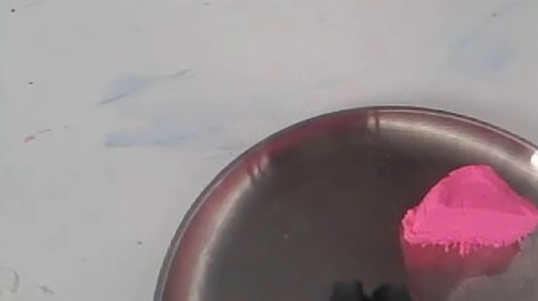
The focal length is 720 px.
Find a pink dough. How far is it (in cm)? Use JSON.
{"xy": [469, 213], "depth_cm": 39.1}
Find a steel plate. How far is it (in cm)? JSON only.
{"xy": [299, 216], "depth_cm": 37.9}
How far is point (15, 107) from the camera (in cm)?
41.6
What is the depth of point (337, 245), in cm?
37.2
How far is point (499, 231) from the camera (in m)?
0.390
